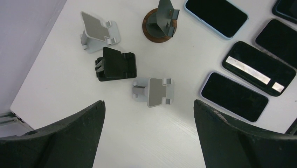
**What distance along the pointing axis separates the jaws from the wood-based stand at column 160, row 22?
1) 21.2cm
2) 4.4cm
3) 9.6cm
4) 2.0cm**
1

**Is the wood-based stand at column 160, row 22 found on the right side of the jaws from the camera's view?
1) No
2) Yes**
2

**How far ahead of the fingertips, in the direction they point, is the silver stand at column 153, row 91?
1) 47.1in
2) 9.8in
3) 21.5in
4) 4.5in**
4

